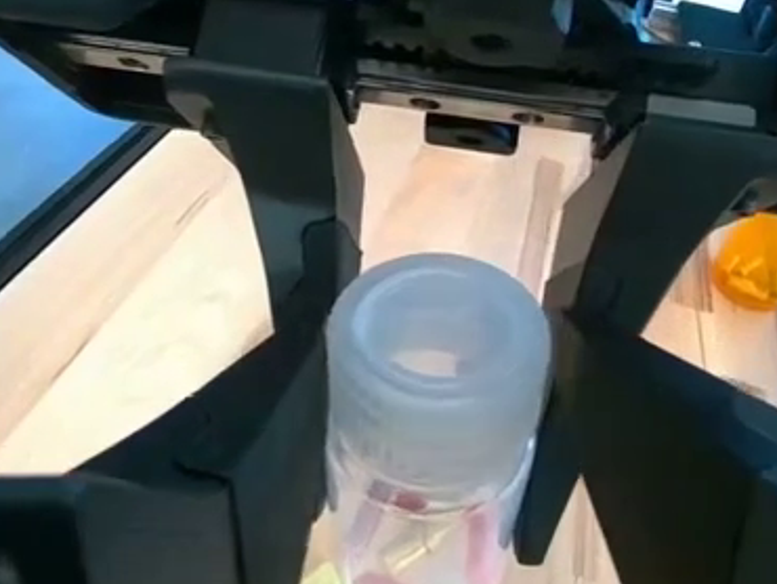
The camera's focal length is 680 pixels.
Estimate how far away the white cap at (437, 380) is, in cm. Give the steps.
Real span ≈ 3.6 cm
Opposite edges: (437, 255), (437, 496)
Apparent span = 496 − 255 = 241 px
Depth = focal length × real span / apparent span = 680 × 3.6 / 241 = 10.2 cm
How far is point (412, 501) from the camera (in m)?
0.10
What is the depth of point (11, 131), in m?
1.67
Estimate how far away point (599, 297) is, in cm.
12.3
